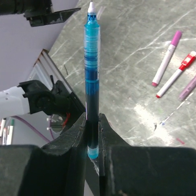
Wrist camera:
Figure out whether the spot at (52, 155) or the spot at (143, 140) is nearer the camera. The spot at (52, 155), it seems.
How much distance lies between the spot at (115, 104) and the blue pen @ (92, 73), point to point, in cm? About 31.6 cm, straight-line.
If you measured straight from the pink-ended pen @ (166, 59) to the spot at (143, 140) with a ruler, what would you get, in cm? 18.1 cm
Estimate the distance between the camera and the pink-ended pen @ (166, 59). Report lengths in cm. Approximately 33.6 cm.
